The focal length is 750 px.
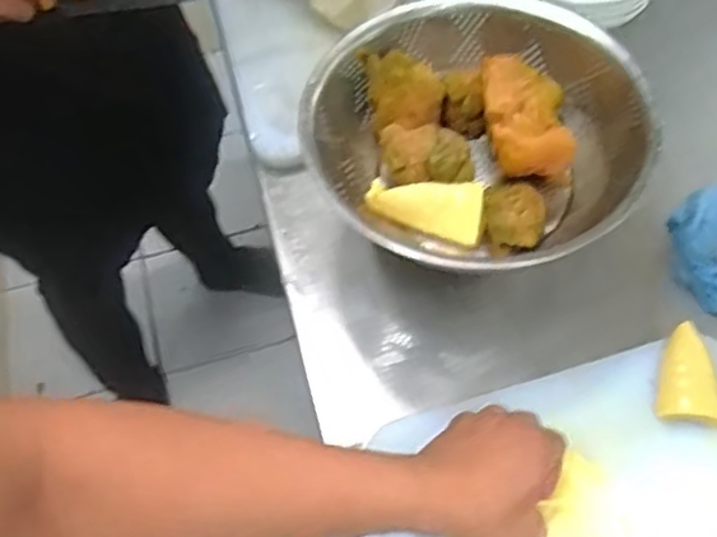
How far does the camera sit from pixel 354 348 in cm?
71.2

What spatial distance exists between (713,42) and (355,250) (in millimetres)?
1691

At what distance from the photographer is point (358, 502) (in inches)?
18.30

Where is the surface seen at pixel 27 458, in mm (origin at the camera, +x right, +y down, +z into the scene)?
(-155, 90, 372)

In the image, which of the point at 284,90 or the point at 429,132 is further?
the point at 284,90

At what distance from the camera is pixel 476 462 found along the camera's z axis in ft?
1.654

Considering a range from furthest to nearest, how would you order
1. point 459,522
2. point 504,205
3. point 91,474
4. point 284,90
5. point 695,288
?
point 284,90
point 695,288
point 504,205
point 459,522
point 91,474

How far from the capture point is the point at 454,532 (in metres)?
0.491

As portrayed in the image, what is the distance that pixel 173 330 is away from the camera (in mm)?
1707

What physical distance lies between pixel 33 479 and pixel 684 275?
1.914 feet

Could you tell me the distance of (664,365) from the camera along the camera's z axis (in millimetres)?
643

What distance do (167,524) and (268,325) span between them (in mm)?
1269

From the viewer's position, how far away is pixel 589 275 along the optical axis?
0.754 m

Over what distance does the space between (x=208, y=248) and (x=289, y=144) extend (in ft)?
3.149

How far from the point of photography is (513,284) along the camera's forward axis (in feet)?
2.529

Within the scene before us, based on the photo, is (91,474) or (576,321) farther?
(576,321)

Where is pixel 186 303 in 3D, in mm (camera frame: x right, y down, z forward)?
(-377, 77, 1708)

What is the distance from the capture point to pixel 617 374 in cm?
65.2

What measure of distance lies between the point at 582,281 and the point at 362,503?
39.2 centimetres

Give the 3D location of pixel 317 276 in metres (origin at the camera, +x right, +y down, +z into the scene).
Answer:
(-0.039, 0.008, 0.744)

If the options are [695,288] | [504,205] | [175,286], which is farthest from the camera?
[175,286]

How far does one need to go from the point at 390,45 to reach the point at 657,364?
1.275 feet

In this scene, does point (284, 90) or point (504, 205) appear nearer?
point (504, 205)
